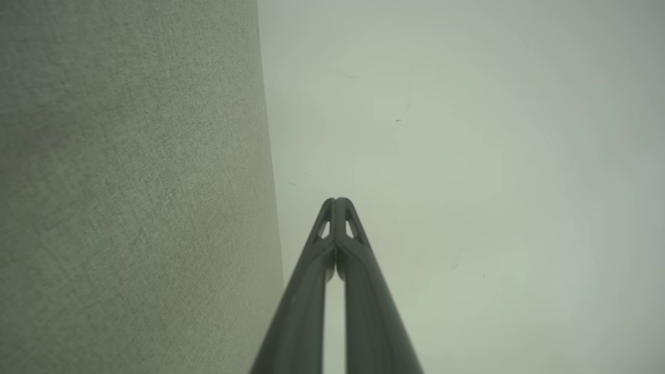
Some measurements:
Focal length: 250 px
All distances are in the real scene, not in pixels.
[request] How far apart, point to point, are point (427,37) and point (468,229)? Tell me briefly.
[reply] roughly 46.9 cm
[request] Which has the larger depth value, point (468,229) or point (382,138)? Tell me briefly.
[reply] Looks like point (468,229).
[request] Which of point (502,31) and point (431,246) is the camera farther from? Answer in a sentence.
[reply] Point (431,246) is farther.
[request] Estimate the camera's range to point (510,39). Tell me briefly.
[reply] Looks like 44.2 cm.
